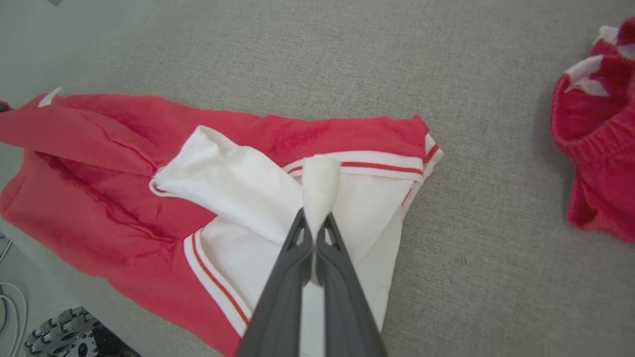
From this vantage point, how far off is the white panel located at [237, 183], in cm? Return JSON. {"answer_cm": 14.0}
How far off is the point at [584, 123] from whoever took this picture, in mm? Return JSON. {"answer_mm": 140}
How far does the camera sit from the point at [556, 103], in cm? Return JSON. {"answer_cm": 14.0}
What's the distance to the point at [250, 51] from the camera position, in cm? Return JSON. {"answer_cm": 23.6}
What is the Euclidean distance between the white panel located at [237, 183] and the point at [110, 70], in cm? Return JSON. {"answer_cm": 28.6}
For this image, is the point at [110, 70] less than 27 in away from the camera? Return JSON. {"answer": true}
